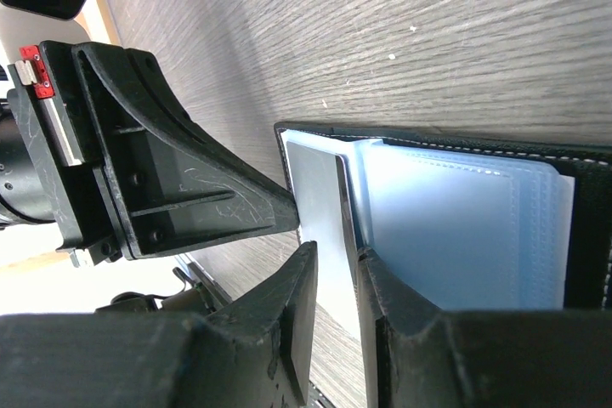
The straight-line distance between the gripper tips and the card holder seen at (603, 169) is 0.097 metres.
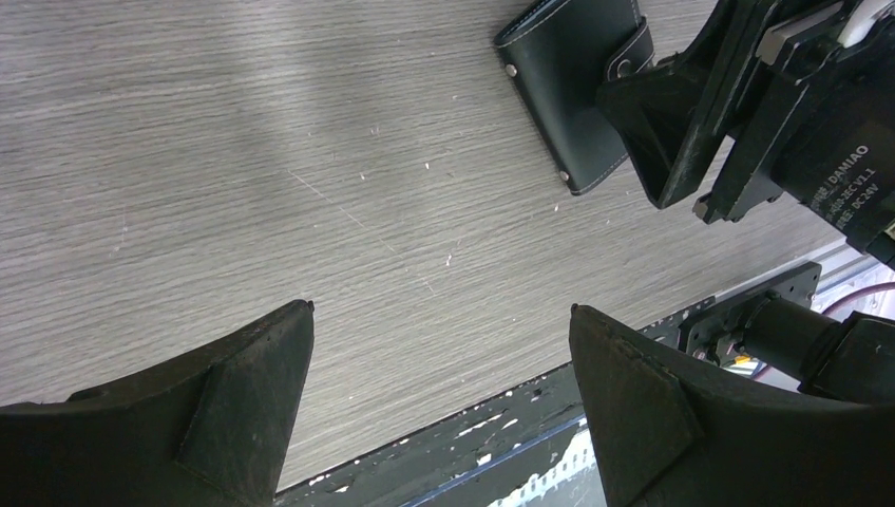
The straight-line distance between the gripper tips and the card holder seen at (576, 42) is 0.168 metres.
